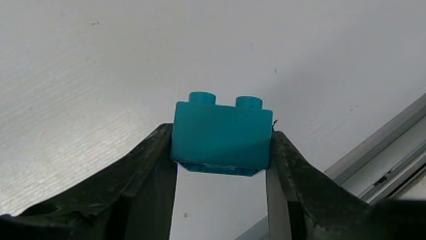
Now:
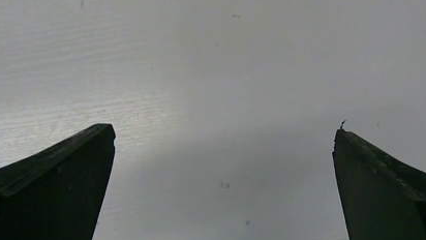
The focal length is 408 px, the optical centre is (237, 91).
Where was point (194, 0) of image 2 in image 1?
[45, 24]
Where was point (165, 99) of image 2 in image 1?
[56, 132]
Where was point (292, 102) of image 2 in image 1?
[183, 84]
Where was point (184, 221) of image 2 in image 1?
hidden
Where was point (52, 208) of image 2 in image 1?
on the gripper
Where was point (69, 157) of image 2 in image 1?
on the gripper
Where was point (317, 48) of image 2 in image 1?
[188, 22]
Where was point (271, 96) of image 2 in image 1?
[160, 87]
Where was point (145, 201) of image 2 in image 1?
hidden
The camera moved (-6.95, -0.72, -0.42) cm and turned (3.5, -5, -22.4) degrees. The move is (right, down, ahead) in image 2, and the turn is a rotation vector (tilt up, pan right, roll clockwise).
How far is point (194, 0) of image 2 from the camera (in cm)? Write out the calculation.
Match in image 1: (45, 24)
Lens distortion: small
With the camera's turn undone = (45, 24) rotated by (-3.5, 5, 22.4) degrees = (121, -8)
Disparity in x = 121 − 194 = -73 px
Pixels from centre = 121 − 237 = -116 px
Depth = (focal length × move right − pixels from centre × move ahead) ÷ disparity = (408 × (-6.95) − (-116) × (-0.42)) ÷ (-73) = (-2835.6 − 48.72) ÷ (-73) = -2884.32 ÷ (-73) = 39.5 cm
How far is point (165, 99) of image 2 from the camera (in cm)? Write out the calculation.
Match in image 1: (56, 132)
Lens distortion: small
With the camera's turn undone = (56, 132) rotated by (-3.5, 5, 22.4) degrees = (89, 92)
Disparity in x = 89 − 165 = -76 px
Pixels from centre = 89 − 237 = -148 px
Depth = (focal length × move right − pixels from centre × move ahead) ÷ disparity = (408 × (-6.95) − (-148) × (-0.42)) ÷ (-76) = (-2835.6 − 62.16) ÷ (-76) = -2897.76 ÷ (-76) = 38.1 cm
